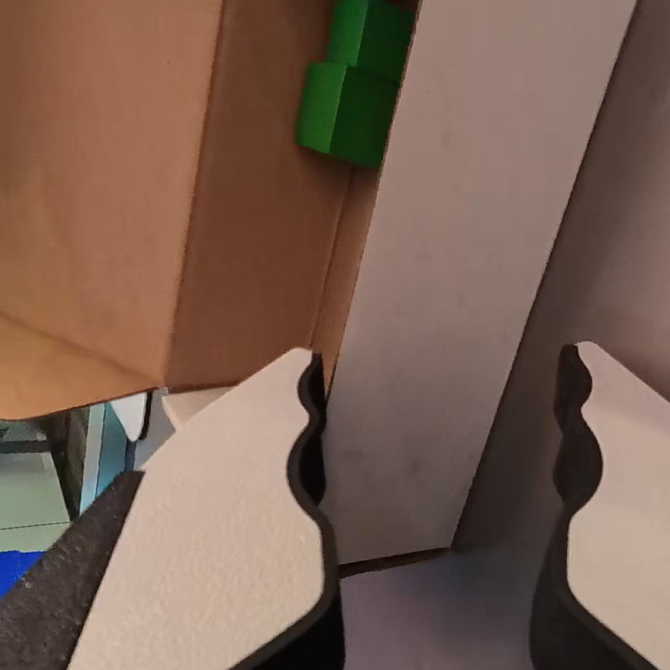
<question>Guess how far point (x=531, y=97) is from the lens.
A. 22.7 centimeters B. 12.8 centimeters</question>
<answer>B.</answer>
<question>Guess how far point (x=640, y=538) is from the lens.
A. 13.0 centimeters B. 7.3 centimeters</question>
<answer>B.</answer>
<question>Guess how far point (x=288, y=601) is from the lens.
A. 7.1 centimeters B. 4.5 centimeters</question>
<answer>A.</answer>
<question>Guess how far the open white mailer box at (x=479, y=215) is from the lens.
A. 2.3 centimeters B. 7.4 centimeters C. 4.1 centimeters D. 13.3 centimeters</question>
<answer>D.</answer>
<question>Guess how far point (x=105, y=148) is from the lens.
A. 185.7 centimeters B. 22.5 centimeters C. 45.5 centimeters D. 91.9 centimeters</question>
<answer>B.</answer>
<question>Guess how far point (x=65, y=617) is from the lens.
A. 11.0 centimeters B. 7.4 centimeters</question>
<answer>B.</answer>
